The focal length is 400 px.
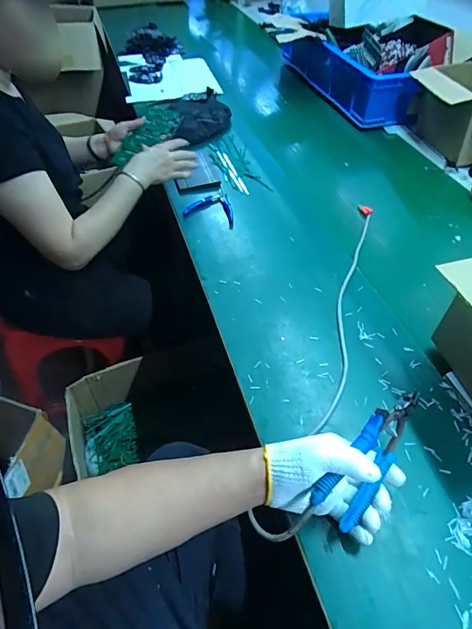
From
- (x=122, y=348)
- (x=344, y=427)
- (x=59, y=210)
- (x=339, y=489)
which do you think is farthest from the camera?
(x=122, y=348)

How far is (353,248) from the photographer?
0.813 meters

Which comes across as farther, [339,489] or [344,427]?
[344,427]

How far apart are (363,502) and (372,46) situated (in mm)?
1265

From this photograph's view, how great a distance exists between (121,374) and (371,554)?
27.88 inches

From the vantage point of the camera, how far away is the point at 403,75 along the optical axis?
113.1 cm

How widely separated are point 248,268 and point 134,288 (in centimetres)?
35.6

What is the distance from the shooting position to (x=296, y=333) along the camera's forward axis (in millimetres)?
677

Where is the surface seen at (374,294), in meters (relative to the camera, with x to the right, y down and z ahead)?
(0.257, -0.037, 0.749)

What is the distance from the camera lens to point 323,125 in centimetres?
127.0

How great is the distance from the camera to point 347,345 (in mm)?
656

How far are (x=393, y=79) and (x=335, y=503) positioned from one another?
115.6 cm

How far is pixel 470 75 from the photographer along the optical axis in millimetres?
1105

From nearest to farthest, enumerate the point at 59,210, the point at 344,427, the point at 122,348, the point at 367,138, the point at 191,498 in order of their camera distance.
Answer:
the point at 191,498, the point at 344,427, the point at 59,210, the point at 122,348, the point at 367,138

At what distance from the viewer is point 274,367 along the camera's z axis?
24.67 inches

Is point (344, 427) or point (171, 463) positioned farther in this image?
point (344, 427)

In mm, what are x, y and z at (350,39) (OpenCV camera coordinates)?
(370, -885, 1305)

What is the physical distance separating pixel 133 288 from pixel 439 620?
828 mm

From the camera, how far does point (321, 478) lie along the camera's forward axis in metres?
0.435

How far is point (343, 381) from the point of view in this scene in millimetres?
604

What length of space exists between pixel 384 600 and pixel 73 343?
0.870m

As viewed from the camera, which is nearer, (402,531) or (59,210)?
(402,531)

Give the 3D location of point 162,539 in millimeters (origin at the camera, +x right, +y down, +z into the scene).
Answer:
(-76, 235, 423)
